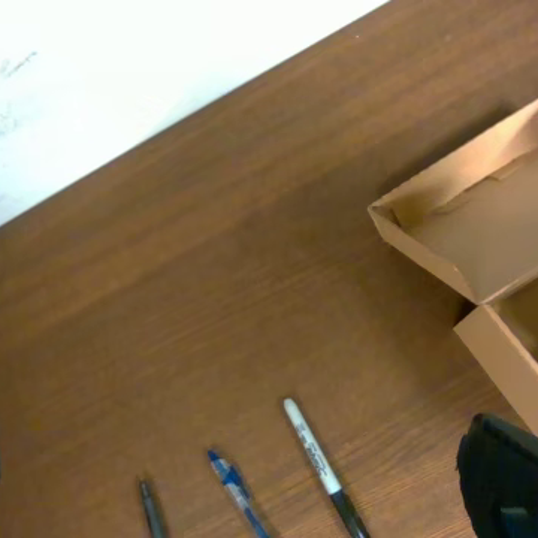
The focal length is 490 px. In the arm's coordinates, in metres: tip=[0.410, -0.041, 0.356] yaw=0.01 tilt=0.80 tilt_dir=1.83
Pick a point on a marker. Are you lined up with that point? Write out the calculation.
Marker: at (316, 456)
Where the gripper would land if it went straight down: (332, 431)
Gap right in the picture ≈ -0.014 m
Gap up in the picture ≈ -0.021 m
Picture right, in the arm's axes = (cos(yaw), sin(yaw)) = (cos(0.01), sin(0.01)) = (1.000, 0.010)
Picture up, in the arm's axes = (-sin(yaw), cos(yaw)) = (-0.010, 1.000)
Move = gap right × picture right + gap up × picture up = -0.014 × (1.000, 0.010) + (-0.021) × (-0.010, 1.000) = (-0.014, -0.021) m
New position = tip + move = (0.410, -0.041) + (-0.014, -0.021) = (0.396, -0.062) m
Length of the move = √((-0.014)² + (-0.021)²) = 0.025 m
Lined up (within 0.02 m)? 0.025 ≥ 0.02, so no
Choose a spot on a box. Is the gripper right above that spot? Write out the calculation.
Box: at (489, 218)
Where the gripper would land if it went straight down: (332, 431)
Gap right in the picture ≈ 0.139 m
Gap up in the picture ≈ 0.166 m
Picture right, in the arm's axes = (cos(yaw), sin(yaw)) = (cos(0.01), sin(0.01)) = (1.000, 0.010)
Picture up, in the arm's axes = (-sin(yaw), cos(yaw)) = (-0.010, 1.000)
Move = gap right × picture right + gap up × picture up = 0.139 × (1.000, 0.010) + 0.166 × (-0.010, 1.000) = (0.137, 0.167) m
New position = tip + move = (0.410, -0.041) + (0.137, 0.167) = (0.547, 0.126) m
Length of the move = √(0.137² + 0.167²) = 0.216 m
Lined up (within 0.02 m)? 0.216 ≥ 0.02, so no
